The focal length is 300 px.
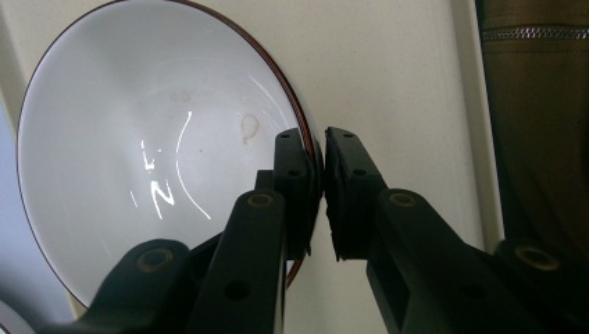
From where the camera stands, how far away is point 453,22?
0.158m

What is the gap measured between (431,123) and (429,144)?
0.012 m

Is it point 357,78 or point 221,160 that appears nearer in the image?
point 221,160

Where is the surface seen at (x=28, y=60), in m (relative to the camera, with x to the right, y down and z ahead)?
(-0.163, -0.065, 0.184)

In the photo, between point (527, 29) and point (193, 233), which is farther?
point (527, 29)

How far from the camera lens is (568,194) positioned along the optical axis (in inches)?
7.80

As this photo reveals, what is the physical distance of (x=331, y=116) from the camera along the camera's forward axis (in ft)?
0.568

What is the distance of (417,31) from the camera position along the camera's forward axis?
0.161 meters

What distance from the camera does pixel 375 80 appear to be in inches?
6.59

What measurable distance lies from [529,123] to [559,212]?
0.064 m

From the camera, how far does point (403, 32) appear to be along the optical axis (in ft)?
0.531

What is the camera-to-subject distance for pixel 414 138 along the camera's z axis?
170mm

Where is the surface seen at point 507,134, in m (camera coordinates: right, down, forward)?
(0.145, -0.022, 0.204)

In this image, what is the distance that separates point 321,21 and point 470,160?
113 millimetres

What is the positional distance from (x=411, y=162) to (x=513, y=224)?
0.350 ft

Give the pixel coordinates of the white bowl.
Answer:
[140, 139]

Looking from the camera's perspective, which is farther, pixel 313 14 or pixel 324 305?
pixel 324 305

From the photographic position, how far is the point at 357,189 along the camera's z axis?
8.1cm
